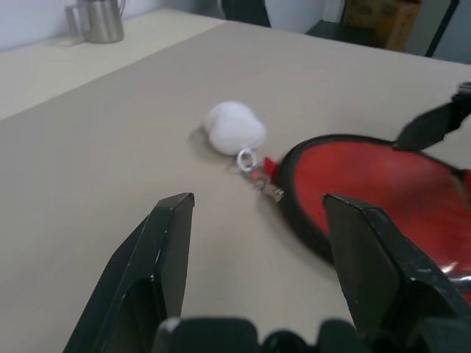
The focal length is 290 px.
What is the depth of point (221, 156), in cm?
28.7
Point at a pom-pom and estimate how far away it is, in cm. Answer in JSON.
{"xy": [234, 127], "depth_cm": 27.1}
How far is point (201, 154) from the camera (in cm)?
28.5
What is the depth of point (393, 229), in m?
0.071
